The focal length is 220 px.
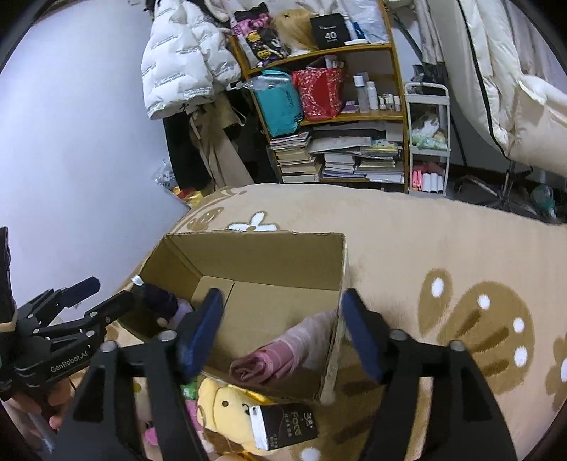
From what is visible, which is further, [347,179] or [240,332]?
[347,179]

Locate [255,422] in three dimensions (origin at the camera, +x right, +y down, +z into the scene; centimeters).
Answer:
(-2.5, 16.6, 14.0)

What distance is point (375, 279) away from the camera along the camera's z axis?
271 millimetres

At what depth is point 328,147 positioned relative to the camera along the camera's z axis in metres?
0.992

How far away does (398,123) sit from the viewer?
800 mm

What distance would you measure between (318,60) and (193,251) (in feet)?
3.026

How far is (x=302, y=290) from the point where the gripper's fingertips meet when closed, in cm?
16.3

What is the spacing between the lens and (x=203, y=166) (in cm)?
107.5

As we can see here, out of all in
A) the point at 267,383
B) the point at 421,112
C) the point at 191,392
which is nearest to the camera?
the point at 267,383

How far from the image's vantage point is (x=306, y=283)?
277 mm

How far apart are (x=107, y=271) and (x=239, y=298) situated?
3.685ft

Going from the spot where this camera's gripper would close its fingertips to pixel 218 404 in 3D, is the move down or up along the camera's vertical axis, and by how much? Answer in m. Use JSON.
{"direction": "down", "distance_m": 0.123}

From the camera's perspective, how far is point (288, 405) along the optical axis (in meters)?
0.163

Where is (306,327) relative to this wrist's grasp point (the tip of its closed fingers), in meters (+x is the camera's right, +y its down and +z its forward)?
(0.017, 0.034, 0.029)

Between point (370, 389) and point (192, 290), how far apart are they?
0.295 meters

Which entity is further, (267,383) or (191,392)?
(191,392)

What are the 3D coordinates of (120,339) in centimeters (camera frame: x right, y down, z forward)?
(-31.8, 20.4, 30.4)

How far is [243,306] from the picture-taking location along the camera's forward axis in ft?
0.961

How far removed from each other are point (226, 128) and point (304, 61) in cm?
53.0

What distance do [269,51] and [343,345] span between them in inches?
43.21

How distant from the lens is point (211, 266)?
0.314m

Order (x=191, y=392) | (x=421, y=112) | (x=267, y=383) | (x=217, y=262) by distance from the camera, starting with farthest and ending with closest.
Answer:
(x=421, y=112) > (x=217, y=262) > (x=191, y=392) > (x=267, y=383)

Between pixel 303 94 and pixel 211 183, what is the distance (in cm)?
67.7

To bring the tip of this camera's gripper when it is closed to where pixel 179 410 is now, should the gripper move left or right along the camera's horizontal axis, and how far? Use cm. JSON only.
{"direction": "left", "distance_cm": 2.8}

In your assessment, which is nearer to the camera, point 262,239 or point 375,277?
point 262,239

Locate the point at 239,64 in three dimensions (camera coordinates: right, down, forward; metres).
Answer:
(-0.204, -0.798, 0.773)

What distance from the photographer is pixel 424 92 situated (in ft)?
1.924
